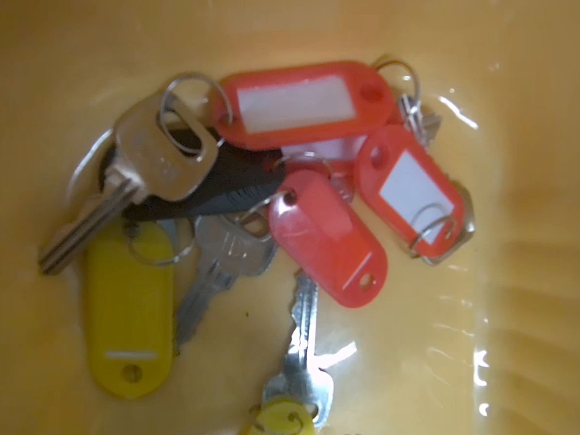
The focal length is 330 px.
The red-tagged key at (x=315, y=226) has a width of 2.2 cm.
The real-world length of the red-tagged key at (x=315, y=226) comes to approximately 4.5 cm.
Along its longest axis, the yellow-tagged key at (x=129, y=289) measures 4.1 cm.
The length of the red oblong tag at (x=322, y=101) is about 5.0 cm.
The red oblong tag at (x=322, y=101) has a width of 2.0 cm.
